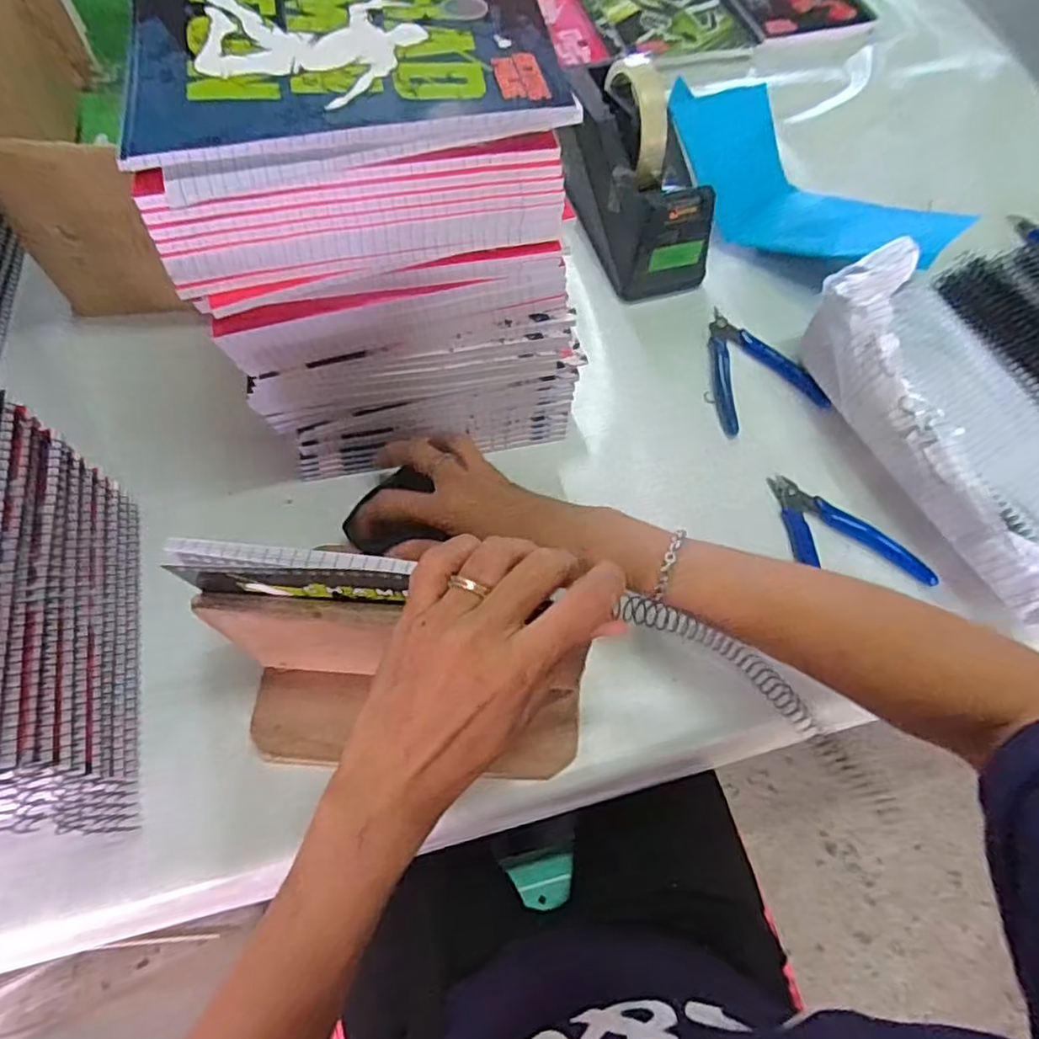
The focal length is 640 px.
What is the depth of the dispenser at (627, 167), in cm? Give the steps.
Opposite edges: (582, 65), (685, 291)
Physical span ≈ 21.2 cm
Span in the image = sqrt((685 - 582)^2 + (291 - 65)^2) = 248 px
Depth = focal length * physical span / span in the image = 640 * 21.2 / 248 = 54.7 cm
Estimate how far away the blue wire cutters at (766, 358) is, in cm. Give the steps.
Opposite edges: (715, 311), (830, 405)
Physical span ≈ 12.3 cm
Span in the image = sqrt((830 - 715)^2 + (405 - 311)^2) = 149 px
Depth = focal length * physical span / span in the image = 640 * 12.3 / 149 = 52.8 cm
